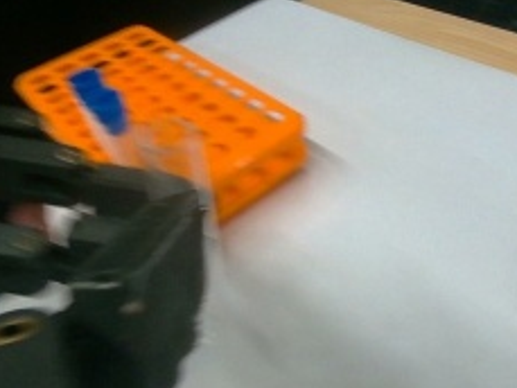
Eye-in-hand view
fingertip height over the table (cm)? 14.7 centimeters
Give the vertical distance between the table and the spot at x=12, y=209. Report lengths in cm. 12.9 centimeters
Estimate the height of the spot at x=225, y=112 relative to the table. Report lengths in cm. 4.7 centimeters
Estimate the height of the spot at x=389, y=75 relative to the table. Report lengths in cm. 0.0 centimeters
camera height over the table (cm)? 23.2 centimeters
